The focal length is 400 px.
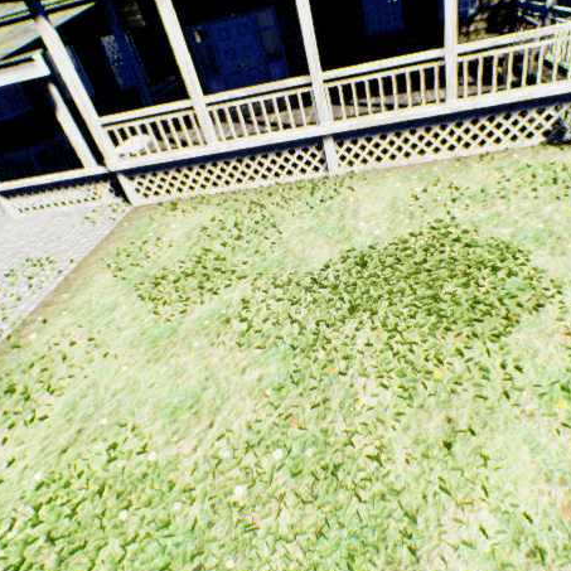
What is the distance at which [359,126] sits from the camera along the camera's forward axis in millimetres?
7903

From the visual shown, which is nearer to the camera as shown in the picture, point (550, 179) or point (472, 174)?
point (550, 179)

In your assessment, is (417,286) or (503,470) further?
(417,286)

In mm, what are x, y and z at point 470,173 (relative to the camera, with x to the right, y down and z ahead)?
(3569, -2164, 7401)

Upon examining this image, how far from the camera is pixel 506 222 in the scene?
5895 millimetres

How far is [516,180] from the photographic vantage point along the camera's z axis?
21.9 ft

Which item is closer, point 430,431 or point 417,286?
point 430,431

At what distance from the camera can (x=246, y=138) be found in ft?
28.4

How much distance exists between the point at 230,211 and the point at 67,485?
5.73m

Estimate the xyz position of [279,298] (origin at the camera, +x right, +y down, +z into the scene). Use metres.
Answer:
(-0.07, 0.17, 5.72)

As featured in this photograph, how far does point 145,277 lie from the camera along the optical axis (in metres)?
7.23

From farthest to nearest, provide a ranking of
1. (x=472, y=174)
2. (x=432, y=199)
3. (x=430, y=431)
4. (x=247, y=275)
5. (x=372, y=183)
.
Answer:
(x=372, y=183) → (x=472, y=174) → (x=432, y=199) → (x=247, y=275) → (x=430, y=431)

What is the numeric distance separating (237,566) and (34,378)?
4.02 meters

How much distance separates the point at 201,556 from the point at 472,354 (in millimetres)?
3133

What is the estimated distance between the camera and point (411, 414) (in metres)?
3.87

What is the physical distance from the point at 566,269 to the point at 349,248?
2976 millimetres

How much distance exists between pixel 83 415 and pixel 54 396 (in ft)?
2.23

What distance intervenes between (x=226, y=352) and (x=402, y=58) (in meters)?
6.14

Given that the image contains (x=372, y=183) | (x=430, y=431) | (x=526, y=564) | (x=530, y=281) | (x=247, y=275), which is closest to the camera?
(x=526, y=564)

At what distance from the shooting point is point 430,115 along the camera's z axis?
7.53 meters

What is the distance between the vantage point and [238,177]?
928cm

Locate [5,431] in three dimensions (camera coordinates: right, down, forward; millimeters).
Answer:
(-3282, 1711, 5132)

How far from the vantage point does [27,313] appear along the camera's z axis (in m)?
7.26
